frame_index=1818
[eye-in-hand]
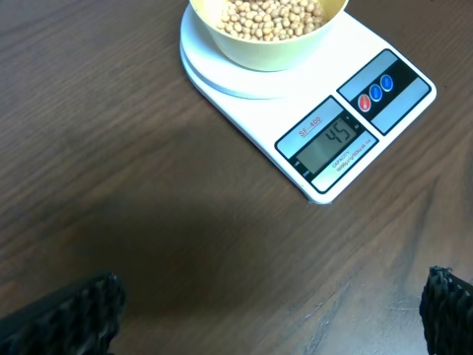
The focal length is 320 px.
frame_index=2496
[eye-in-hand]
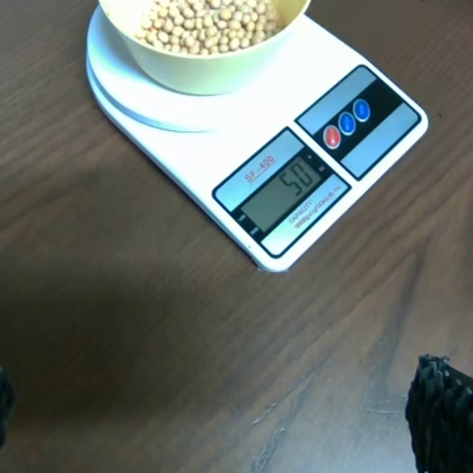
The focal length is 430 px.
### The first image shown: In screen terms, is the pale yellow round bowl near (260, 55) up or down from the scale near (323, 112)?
up

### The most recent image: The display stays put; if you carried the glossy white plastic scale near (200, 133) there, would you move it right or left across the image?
right

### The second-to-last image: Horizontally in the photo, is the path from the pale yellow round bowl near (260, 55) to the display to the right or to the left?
right

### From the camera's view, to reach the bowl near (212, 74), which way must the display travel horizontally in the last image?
left

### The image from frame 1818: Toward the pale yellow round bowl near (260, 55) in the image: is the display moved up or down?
up

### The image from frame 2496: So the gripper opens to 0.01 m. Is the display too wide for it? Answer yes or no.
yes

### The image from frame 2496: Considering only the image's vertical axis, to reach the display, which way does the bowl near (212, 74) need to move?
down

